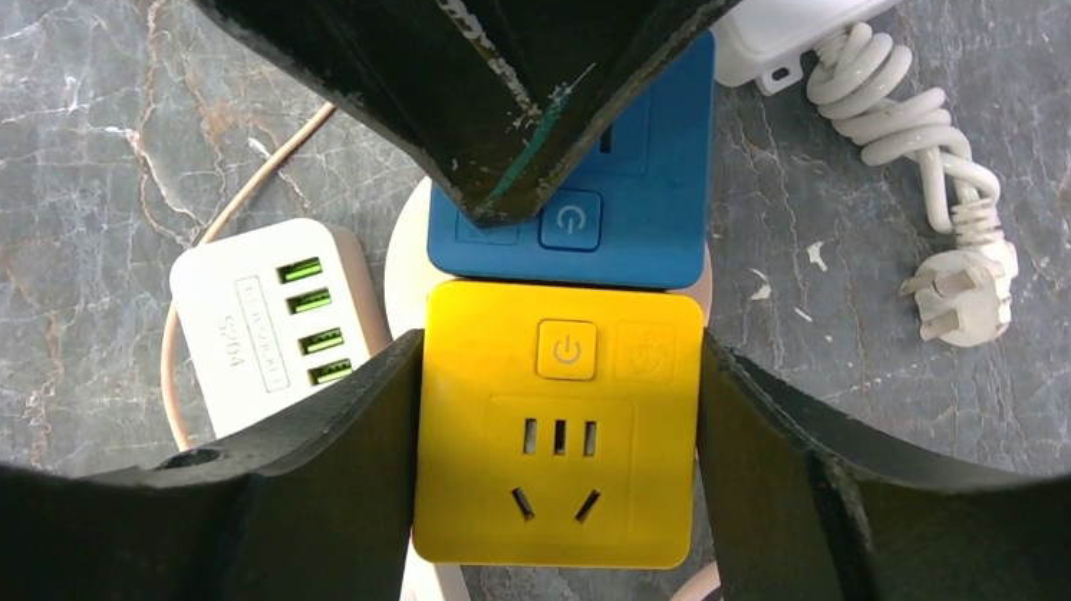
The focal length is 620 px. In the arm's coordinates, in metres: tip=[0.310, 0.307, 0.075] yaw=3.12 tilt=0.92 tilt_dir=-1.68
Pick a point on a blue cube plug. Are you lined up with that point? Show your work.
Blue cube plug: at (613, 233)
Going straight down, the gripper lands at: (560, 339)
Gap right in the image ≈ 0.009 m
Gap up in the image ≈ 0.024 m
Image right, in the arm's axes = (cos(yaw), sin(yaw)) = (cos(3.12), sin(3.12)) = (-1.000, 0.022)
Image up, in the arm's axes = (-sin(yaw), cos(yaw)) = (-0.022, -1.000)
Move = gap right * image right + gap up * image up = 0.009 * (-1.000, 0.022) + 0.024 * (-0.022, -1.000) = (-0.010, -0.024) m
New position = tip + move = (0.310, 0.307) + (-0.010, -0.024) = (0.300, 0.283) m
Length of the move = sqrt((-0.010)^2 + (-0.024)^2) = 0.026 m
Lined up (within 0.02 m)? 0.026 >= 0.02, so no
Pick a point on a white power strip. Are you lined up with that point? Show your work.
White power strip: at (280, 314)
Going straight down, the gripper lands at: (560, 339)
Gap right in the image ≈ -0.077 m
Gap up in the image ≈ 0.004 m
Image right, in the arm's axes = (cos(yaw), sin(yaw)) = (cos(3.12), sin(3.12)) = (-1.000, 0.022)
Image up, in the arm's axes = (-sin(yaw), cos(yaw)) = (-0.022, -1.000)
Move = gap right * image right + gap up * image up = -0.077 * (-1.000, 0.022) + 0.004 * (-0.022, -1.000) = (0.077, -0.006) m
New position = tip + move = (0.310, 0.307) + (0.077, -0.006) = (0.387, 0.301) m
Length of the move = sqrt(0.077^2 + (-0.006)^2) = 0.077 m
Lined up (within 0.02 m)? 0.077 >= 0.02, so no
